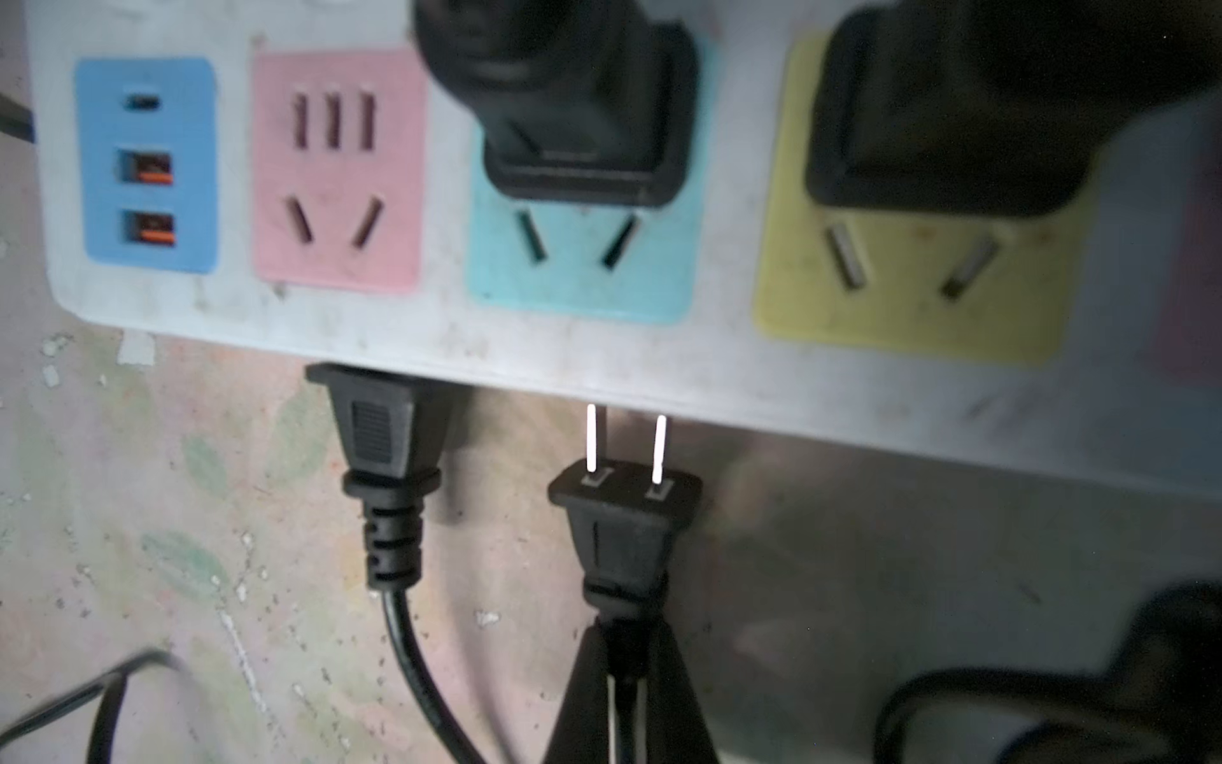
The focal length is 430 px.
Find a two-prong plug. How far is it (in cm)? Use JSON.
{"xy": [630, 502], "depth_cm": 7.8}
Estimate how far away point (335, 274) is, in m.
0.07
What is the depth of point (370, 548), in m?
0.09
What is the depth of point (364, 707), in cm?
12.0
